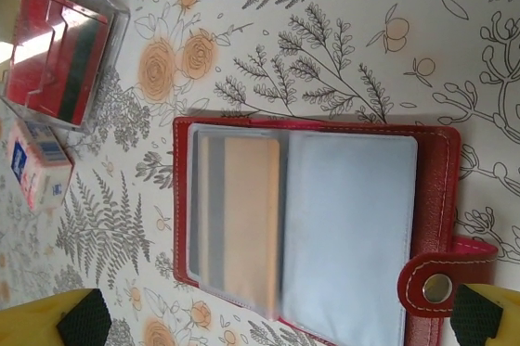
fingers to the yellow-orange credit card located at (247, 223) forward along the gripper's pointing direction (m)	0.087
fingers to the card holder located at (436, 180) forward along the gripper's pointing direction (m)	0.051
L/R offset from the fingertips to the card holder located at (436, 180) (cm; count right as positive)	5.9
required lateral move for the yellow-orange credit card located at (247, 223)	left
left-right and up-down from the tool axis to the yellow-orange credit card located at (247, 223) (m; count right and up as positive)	-0.016, -0.034
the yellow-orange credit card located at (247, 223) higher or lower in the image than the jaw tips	higher
